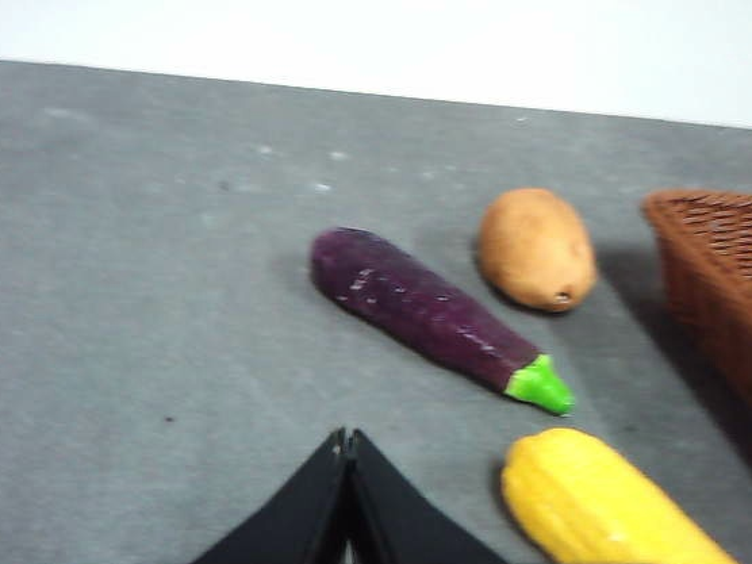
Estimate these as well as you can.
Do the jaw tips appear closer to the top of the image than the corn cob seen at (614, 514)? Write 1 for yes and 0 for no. 1
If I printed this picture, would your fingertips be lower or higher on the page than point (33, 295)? lower
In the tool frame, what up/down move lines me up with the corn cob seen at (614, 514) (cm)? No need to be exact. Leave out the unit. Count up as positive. -6
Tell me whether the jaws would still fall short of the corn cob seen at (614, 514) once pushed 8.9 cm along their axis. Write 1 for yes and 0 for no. 0
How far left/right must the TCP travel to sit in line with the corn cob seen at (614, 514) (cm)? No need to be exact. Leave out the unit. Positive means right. 9
